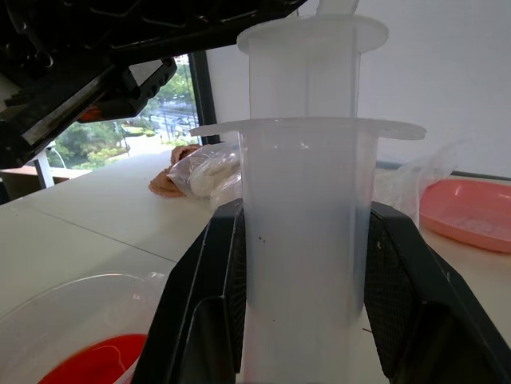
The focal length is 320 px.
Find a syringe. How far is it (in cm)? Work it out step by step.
Pixel: (308, 240)
Edges: (285, 19), (352, 340)
Size in the image = √((352 − 285)² + (340 − 19)²) = 328 px
Actual size ≈ 8.6 cm
Distance = focal length × actual size / size in the image = 320 × 8.6 / 328 = 8.4 cm
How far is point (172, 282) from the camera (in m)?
0.063
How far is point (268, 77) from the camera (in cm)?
8.0
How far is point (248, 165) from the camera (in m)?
0.082
